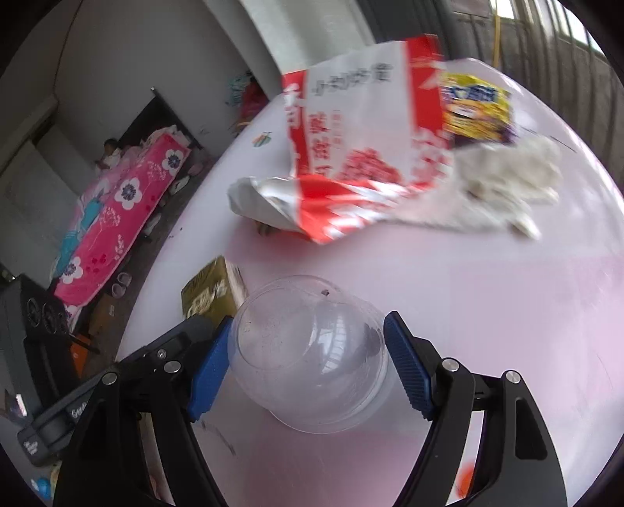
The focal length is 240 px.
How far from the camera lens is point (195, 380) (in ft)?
0.21

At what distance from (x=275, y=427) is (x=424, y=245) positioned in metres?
0.15

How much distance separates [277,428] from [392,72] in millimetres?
234

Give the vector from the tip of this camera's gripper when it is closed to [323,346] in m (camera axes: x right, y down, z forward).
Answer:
(0.005, 0.001, -0.031)

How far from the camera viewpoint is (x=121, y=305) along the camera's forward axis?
4.590 ft

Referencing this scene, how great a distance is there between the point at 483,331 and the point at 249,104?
139.6cm

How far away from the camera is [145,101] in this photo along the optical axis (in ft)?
5.06

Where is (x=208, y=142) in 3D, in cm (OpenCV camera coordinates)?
(-95.2, -109.0, 192.6)

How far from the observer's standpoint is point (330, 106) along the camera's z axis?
165 millimetres

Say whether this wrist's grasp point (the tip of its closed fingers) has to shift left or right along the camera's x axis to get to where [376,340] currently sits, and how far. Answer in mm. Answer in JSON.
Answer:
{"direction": "right", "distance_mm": 33}

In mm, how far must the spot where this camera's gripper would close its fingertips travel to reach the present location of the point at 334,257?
56

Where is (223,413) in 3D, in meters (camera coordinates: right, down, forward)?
(-0.059, 0.105, 0.130)

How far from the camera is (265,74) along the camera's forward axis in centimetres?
74.9

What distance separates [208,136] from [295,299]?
228.2 centimetres

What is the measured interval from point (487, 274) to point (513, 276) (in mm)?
18

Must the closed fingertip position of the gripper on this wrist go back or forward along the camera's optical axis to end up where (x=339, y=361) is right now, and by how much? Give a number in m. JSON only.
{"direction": "back", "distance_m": 0.030}

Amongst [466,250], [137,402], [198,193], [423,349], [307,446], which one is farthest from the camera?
[198,193]

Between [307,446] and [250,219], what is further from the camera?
[250,219]

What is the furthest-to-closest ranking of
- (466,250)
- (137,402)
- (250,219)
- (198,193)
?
(198,193)
(250,219)
(466,250)
(137,402)

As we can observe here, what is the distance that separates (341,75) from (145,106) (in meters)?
2.61

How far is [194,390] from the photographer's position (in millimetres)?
62

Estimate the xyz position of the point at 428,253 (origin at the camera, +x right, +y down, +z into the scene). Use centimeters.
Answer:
(7.5, -0.3, 13.8)

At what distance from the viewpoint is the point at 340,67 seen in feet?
0.44

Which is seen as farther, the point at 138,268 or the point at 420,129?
the point at 138,268

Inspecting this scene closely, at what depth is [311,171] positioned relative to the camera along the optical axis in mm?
230

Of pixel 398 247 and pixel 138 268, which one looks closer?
pixel 398 247

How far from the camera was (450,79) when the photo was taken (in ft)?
0.74
